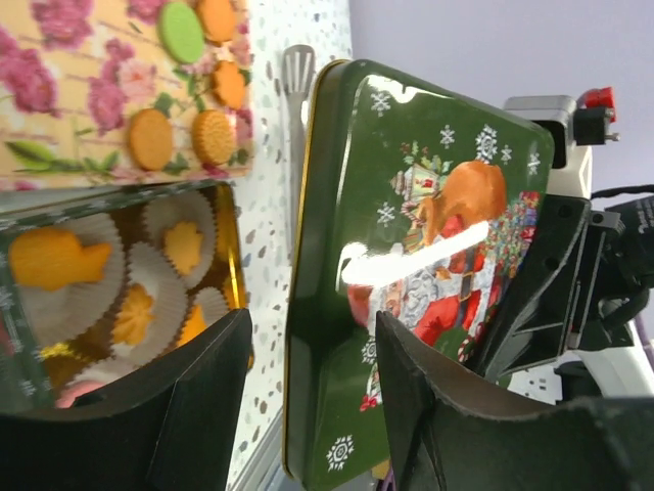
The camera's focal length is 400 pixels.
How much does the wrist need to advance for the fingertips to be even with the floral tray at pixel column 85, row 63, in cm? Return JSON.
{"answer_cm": 17.1}
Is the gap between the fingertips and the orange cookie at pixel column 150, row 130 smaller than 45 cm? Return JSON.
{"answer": true}
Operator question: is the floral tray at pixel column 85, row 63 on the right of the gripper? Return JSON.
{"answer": false}
